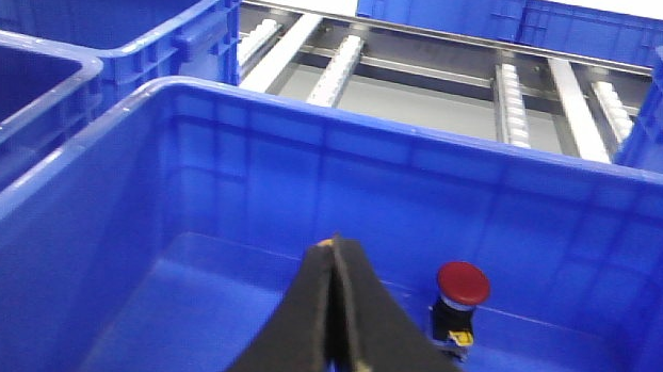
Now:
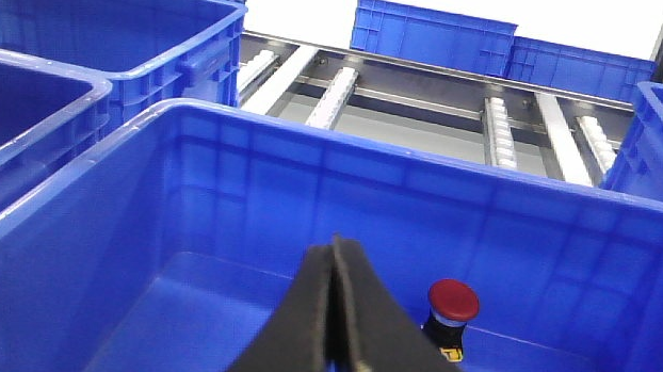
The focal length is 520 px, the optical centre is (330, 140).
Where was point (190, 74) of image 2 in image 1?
[187, 48]
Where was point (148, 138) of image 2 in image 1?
[141, 119]
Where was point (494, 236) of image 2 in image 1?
[504, 215]
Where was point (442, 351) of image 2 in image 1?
[451, 334]
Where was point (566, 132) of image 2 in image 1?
[580, 99]
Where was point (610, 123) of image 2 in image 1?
[625, 88]
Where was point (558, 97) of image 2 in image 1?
[571, 62]
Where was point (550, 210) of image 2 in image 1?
[564, 188]
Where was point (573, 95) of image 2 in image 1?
[588, 60]
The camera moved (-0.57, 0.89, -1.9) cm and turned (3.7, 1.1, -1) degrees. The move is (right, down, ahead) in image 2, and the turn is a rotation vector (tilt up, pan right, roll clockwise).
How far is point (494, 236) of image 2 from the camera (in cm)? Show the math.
Match in image 1: (504, 215)
Lens distortion: small
Without the rotation = (504, 215) rotated by (-3.7, -1.1, 1) degrees = (493, 252)
Disparity in y = 252 - 236 = 16 px
Pixels from centre = 252 - 140 = 112 px
Depth = (focal length * move down - pixels from centre * move ahead) / disparity = (520 * 0.89 - 112 * (-1.9)) / 16 = (462.8 - (-212.8)) / 16 = 675.6 / 16 = 42.2 cm
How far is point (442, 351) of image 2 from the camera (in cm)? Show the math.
Match in image 1: (451, 334)
Lens distortion: small
Without the rotation = (451, 334) rotated by (-3.7, -1.1, 1) degrees = (440, 374)
Disparity in y = 374 - 351 = 23 px
Pixels from centre = 374 - 140 = 234 px
Depth = (focal length * move down - pixels from centre * move ahead) / disparity = (520 * 0.89 - 234 * (-1.9)) / 23 = (462.8 - (-444.6)) / 23 = 907.4 / 23 = 39.5 cm
